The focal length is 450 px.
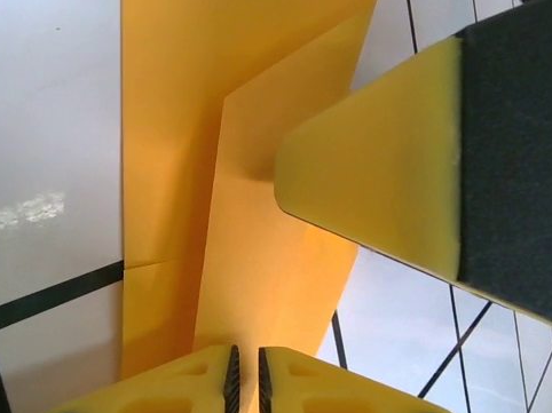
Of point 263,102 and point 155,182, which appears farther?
point 263,102

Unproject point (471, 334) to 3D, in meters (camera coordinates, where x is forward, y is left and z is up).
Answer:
(0.251, -0.104, -0.069)

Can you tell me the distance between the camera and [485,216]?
65 millimetres

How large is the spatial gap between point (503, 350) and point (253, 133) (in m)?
0.250

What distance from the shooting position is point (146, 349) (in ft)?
0.316

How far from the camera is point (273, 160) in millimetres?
125

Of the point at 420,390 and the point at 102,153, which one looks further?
the point at 420,390

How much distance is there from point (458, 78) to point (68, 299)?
0.077 meters

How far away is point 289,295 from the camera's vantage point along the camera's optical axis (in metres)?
0.132

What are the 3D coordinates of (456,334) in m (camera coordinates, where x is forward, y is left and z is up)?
(0.234, -0.090, -0.064)

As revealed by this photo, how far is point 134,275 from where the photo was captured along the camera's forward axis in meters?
0.095

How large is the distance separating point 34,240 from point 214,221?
0.137 ft

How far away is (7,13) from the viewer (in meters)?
0.078

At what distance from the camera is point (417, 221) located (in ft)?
0.223

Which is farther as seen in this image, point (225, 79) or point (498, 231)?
point (225, 79)

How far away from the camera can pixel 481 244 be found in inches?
2.55

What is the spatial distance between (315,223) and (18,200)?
0.054m

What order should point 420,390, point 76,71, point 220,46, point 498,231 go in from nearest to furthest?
1. point 498,231
2. point 76,71
3. point 220,46
4. point 420,390

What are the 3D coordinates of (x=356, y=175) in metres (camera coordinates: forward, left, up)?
(0.077, -0.013, 0.005)

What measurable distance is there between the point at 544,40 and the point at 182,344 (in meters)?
0.090

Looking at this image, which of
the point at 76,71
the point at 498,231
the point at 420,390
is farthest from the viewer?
the point at 420,390

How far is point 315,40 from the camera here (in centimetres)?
14.6

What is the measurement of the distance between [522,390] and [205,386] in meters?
0.321
